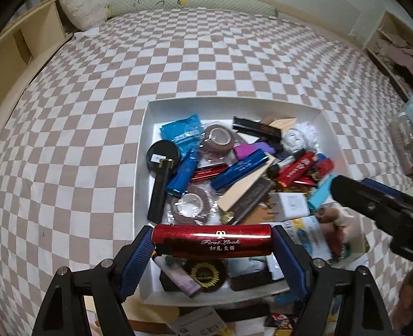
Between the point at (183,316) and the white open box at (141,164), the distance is 0.200 metres.
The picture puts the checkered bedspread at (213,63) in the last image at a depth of 0.359 metres.
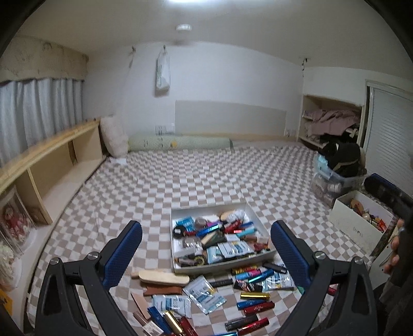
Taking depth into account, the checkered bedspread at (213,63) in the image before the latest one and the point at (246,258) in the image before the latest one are 0.402 metres apart.
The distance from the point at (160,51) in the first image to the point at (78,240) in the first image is 0.457 metres.
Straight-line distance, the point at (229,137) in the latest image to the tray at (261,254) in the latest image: 1.242 metres.
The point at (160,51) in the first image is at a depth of 0.372 metres.
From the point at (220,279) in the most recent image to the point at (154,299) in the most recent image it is 0.187 metres.
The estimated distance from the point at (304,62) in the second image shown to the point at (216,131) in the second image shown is 1.383 metres.
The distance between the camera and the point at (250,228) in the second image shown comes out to 0.541 metres.
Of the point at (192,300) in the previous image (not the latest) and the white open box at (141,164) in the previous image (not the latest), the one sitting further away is the white open box at (141,164) in the previous image (not the latest).
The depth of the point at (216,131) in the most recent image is 1.435 metres.
